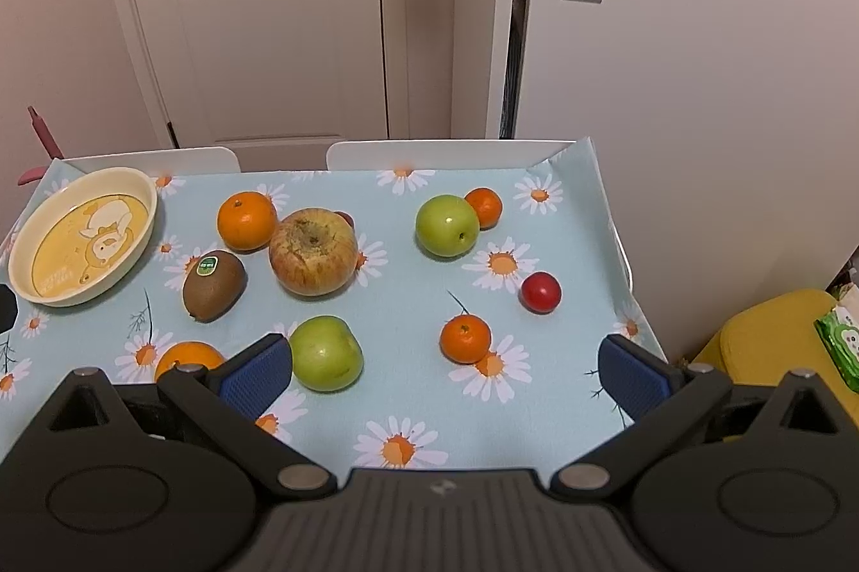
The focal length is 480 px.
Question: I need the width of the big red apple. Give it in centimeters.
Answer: 7.2

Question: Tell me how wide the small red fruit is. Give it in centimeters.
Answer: 3.5

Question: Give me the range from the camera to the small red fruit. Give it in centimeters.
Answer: 37.9

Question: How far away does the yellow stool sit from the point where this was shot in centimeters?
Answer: 69.5

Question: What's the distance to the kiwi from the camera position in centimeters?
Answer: 36.4

